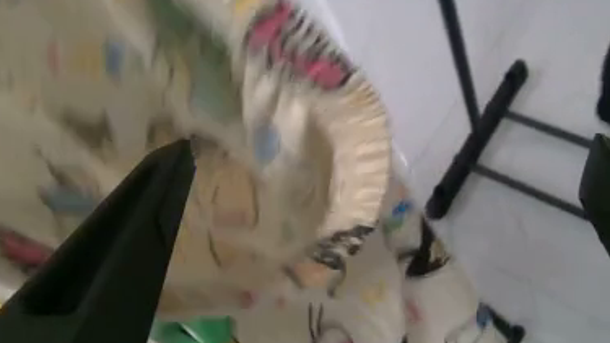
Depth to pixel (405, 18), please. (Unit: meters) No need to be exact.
The camera is 1.34m from pixel (405, 18).

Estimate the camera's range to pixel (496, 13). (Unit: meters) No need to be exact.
Roughly 1.24m from the viewpoint.

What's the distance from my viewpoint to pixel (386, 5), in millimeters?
Roughly 1385mm from the viewpoint.

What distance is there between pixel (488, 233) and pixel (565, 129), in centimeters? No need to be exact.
Looks like 28cm.

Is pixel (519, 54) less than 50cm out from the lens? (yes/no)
no

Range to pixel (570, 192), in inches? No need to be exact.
It's 40in away.

